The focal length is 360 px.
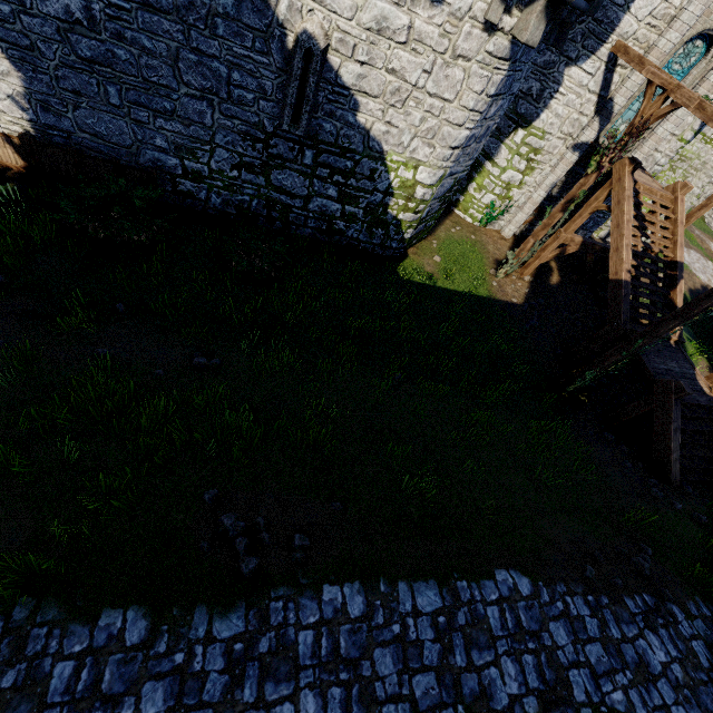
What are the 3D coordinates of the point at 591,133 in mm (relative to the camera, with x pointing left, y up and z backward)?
(-9435, 8987, -14344)

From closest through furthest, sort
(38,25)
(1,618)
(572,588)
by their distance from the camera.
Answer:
(1,618), (572,588), (38,25)

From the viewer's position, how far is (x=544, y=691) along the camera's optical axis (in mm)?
4930

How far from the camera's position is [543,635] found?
17.6 ft

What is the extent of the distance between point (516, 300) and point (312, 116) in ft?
35.5

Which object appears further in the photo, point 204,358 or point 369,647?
point 204,358

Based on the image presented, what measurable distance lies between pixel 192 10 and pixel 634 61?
1343cm

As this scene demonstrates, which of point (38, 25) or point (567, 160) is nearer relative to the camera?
point (38, 25)

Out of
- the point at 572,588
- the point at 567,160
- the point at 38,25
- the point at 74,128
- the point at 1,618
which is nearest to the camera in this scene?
the point at 1,618

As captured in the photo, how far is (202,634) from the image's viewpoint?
15.0 feet

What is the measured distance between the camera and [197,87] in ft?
29.5

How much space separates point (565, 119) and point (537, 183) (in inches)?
105

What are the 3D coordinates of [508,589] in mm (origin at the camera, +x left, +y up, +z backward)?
(-2401, -3685, -5629)

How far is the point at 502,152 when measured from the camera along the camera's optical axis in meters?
15.7

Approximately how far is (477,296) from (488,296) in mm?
646

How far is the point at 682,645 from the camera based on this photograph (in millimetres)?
5914

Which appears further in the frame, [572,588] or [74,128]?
[74,128]

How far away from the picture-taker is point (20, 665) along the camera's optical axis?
4.15 meters

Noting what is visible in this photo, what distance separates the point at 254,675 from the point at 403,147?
1229 centimetres

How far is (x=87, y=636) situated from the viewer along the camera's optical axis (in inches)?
173

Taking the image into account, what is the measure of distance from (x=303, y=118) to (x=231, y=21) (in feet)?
7.91

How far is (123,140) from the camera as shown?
9.85 m

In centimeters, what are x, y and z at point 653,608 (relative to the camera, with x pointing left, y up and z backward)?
(-518, -440, -622)
